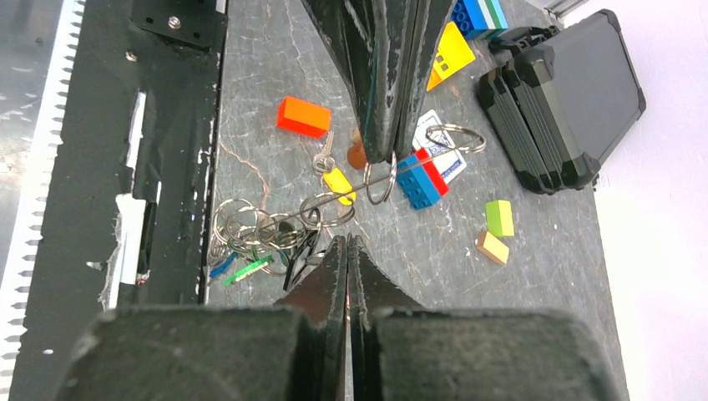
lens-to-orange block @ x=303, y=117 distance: 14.6 inches
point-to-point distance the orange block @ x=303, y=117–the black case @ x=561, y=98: 14.2 inches
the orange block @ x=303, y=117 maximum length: 2.2 inches
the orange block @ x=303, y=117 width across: 1.3 inches
